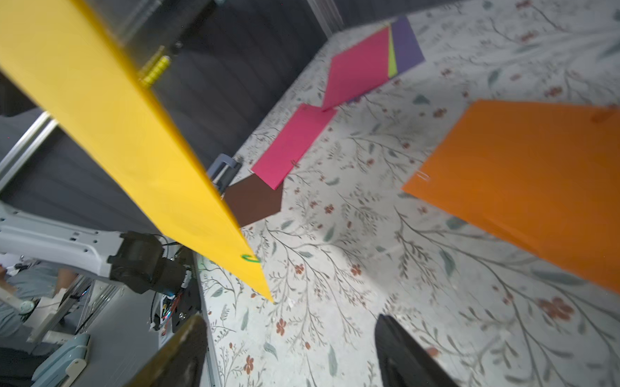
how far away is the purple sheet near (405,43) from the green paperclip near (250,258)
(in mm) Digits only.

518

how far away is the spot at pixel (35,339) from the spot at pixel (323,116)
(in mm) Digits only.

1465

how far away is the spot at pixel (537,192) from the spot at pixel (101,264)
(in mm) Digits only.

590

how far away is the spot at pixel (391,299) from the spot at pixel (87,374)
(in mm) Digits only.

760

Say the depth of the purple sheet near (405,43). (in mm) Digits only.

484

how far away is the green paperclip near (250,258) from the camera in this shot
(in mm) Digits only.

139

